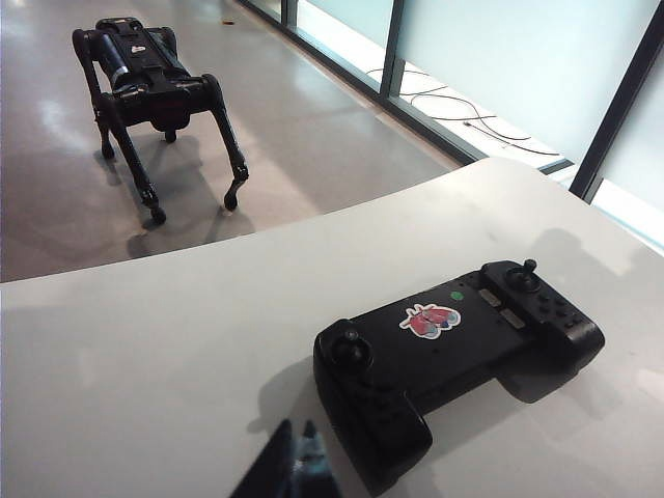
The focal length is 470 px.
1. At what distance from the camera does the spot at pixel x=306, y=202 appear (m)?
1.733 m or so.
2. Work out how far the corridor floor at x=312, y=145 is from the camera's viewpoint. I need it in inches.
The depth is 80.8 in.
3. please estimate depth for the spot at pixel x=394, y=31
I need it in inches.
I'd say 86.3 in.
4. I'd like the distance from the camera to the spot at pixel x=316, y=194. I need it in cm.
Close to 178.1 cm.
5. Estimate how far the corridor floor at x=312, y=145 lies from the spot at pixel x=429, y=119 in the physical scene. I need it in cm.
It comes to 59.6 cm.
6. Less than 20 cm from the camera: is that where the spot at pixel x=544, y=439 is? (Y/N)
N
